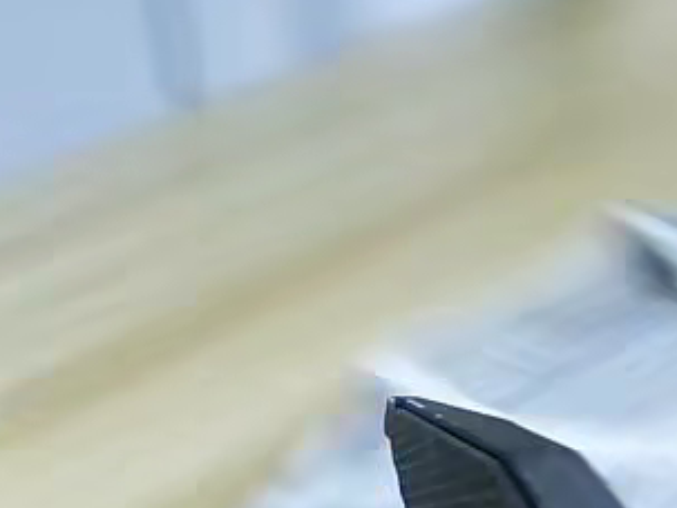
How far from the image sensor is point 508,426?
0.266 ft

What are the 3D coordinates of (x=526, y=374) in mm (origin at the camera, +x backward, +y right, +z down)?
(-265, 68, 46)

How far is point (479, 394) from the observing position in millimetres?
260

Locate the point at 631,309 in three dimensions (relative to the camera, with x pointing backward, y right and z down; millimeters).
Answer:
(-293, 112, 24)

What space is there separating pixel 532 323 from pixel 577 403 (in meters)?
0.056

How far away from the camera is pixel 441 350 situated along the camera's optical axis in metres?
0.292

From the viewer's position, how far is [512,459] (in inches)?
2.79

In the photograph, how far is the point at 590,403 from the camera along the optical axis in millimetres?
244

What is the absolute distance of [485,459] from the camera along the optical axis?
0.072m

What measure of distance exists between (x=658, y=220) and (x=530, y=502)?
0.319 m

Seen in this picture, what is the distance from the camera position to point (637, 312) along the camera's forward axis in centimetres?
29.0

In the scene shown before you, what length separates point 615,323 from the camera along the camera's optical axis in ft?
0.939

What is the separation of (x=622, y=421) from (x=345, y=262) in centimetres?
17.6

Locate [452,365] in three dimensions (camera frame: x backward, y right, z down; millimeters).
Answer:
(-280, 45, 45)

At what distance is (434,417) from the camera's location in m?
0.087
